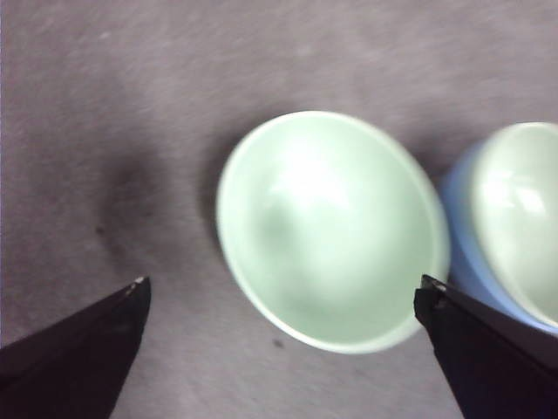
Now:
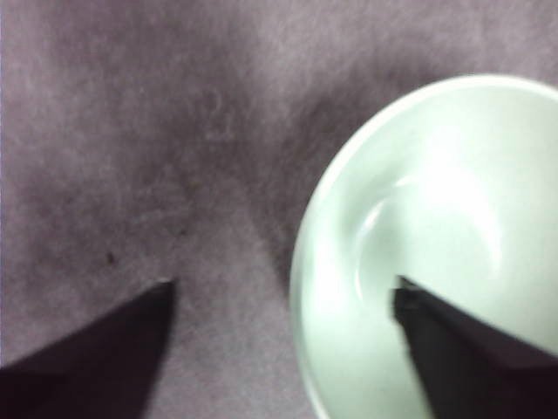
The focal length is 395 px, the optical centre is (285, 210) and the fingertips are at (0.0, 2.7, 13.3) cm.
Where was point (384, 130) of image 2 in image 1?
[261, 141]
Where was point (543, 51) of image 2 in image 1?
[366, 112]
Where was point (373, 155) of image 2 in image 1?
[259, 160]
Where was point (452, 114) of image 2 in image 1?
[303, 135]
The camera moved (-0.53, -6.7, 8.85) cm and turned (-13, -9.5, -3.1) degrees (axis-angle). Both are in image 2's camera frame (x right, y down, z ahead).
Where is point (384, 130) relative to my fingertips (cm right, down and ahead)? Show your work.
Same point in image 1: (261, 141)
Lens distortion: small
Corrected for the turn = (261, 141) rotated by (13, 9.5, 3.1) degrees = (334, 43)
Shift in y = 43 - 130 = -87 px
Pixels from centre = 43 - 210 = -167 px
Depth = (focal length · move down - pixels from centre · move ahead) / shift = (395 · (-6.7) - (-167) · 8.85) / (-87) = (-2646.5 - (-1477.95)) / (-87) = -1168.55 / (-87) = 13.4 cm
Right of the camera = (x - centre x) · depth / focal length = (384 - 285) · 13.4 / 395 = 3.4 cm
Down from the camera = (y - centre y) · depth / focal length = (130 - 210) · 13.4 / 395 = -2.7 cm
From the fingertips = (right, down, depth) - fingertips = (3.4, -2.7, 13.4) - (0.0, 2.7, 13.3) = (3.4, -5.4, 0.1) cm
Between the fingers? no
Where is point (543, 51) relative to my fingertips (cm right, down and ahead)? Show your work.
Same point in image 1: (366, 112)
Lens distortion: small
Corrected for the turn = (366, 112) rotated by (13, 9.5, 3.1) degrees = (457, 8)
Shift in x = 457 - 543 = -86 px
Pixels from centre = 457 - 285 = 172 px
Depth = (focal length · move right - pixels from centre · move ahead) / shift = (395 · (-0.53) - 172 · 8.85) / (-86) = (-209.35 - 1522.2) / (-86) = -1731.55 / (-86) = 20.1 cm
Right of the camera = (x - centre x) · depth / focal length = (543 - 285) · 20.1 / 395 = 13.1 cm
Down from the camera = (y - centre y) · depth / focal length = (51 - 210) · 20.1 / 395 = -8.1 cm
From the fingertips = (right, down, depth) - fingertips = (13.1, -8.1, 20.1) - (0.0, 2.7, 13.3) = (13.1, -10.8, 6.8) cm
Between the fingers? no
